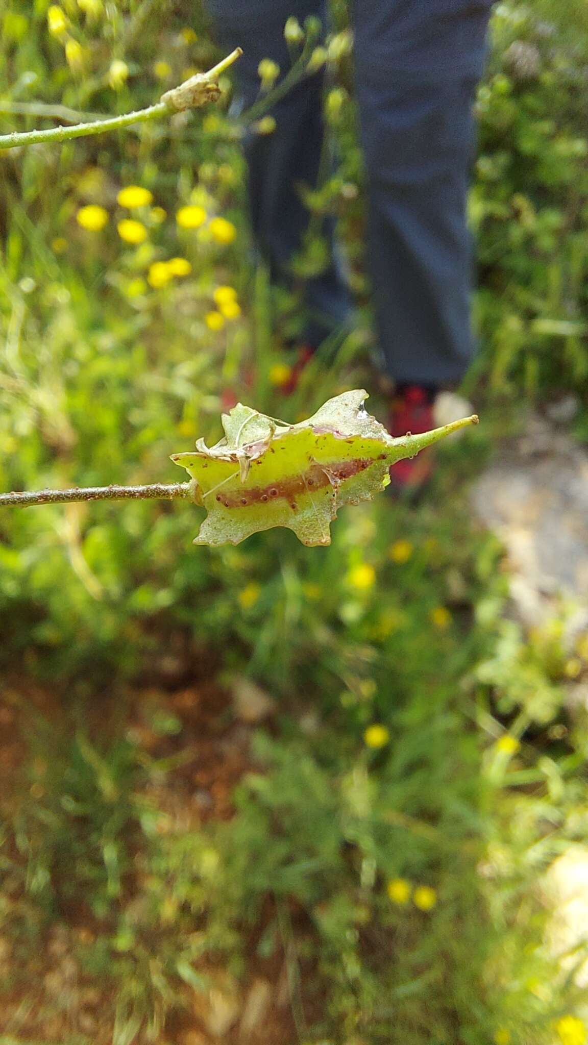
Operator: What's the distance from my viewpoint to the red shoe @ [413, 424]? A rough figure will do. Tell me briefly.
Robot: Roughly 124 centimetres from the viewpoint.
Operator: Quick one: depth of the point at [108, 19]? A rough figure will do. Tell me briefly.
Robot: Depth: 62 centimetres.
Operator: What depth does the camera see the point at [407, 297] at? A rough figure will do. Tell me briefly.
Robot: Roughly 111 centimetres.
